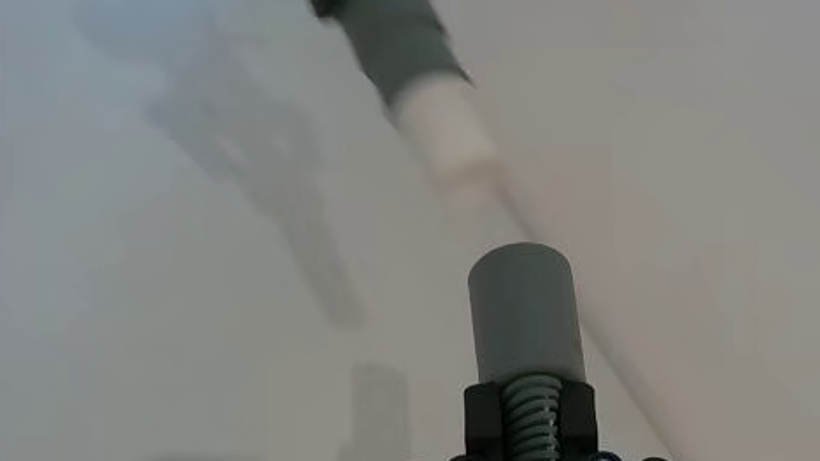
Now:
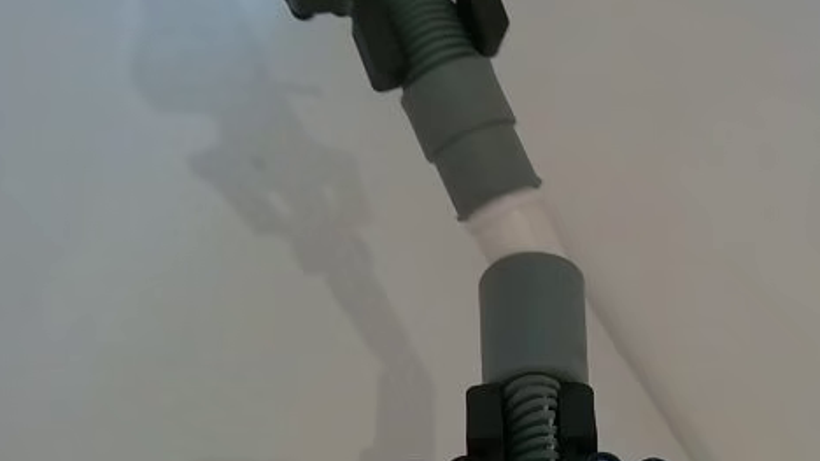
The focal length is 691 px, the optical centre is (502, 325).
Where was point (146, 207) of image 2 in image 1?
[98, 146]
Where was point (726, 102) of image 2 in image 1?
[657, 51]
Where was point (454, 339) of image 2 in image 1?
[402, 271]
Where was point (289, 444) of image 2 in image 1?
[247, 362]
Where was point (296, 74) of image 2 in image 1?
[243, 20]
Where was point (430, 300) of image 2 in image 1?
[378, 236]
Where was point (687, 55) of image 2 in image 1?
[622, 5]
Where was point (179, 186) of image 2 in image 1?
[130, 126]
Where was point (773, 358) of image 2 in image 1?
[701, 291]
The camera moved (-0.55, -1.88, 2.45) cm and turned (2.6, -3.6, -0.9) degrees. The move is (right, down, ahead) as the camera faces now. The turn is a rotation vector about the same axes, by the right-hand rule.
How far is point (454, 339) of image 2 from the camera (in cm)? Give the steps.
Match in image 1: (402, 271)
Lens distortion: small
Without the rotation = (402, 271) rotated by (-2.6, 3.6, 0.9) degrees = (447, 302)
Parallax in y = 302 − 339 = -37 px
Pixels from centre = 302 − 325 = -23 px
Depth = (focal length × move down − pixels from centre × move ahead) / parallax = (691 × (-1.88) − (-23) × 2.45) / (-37) = (-1299.08 − (-56.35)) / (-37) = -1242.73 / (-37) = 33.6 cm
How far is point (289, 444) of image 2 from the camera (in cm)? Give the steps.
Match in image 1: (247, 362)
Lens distortion: small
Without the rotation = (247, 362) rotated by (-2.6, 3.6, 0.9) degrees = (294, 389)
Parallax in y = 389 − 444 = -55 px
Pixels from centre = 389 − 325 = 64 px
Depth = (focal length × move down − pixels from centre × move ahead) / parallax = (691 × (-1.88) − 64 × 2.45) / (-55) = (-1299.08 − 156.8) / (-55) = -1455.88 / (-55) = 26.5 cm
